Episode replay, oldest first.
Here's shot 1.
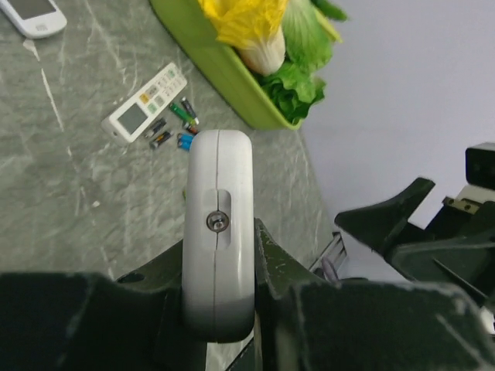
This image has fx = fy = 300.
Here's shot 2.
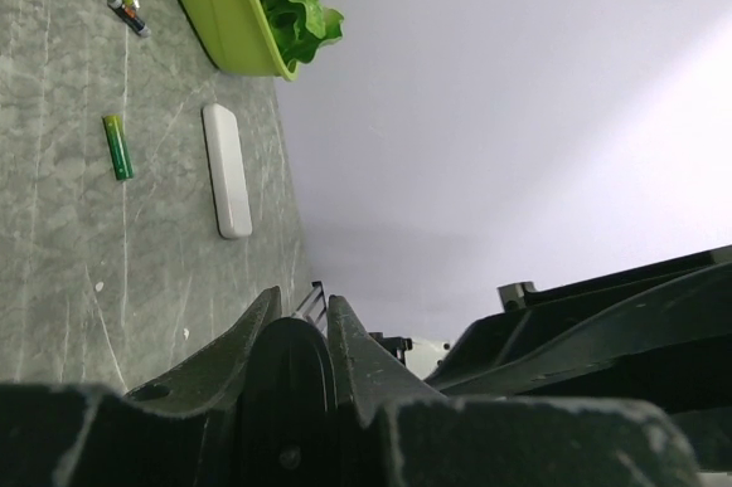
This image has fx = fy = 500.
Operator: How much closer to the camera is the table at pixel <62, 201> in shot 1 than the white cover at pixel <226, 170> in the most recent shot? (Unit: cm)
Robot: 20.7 cm.
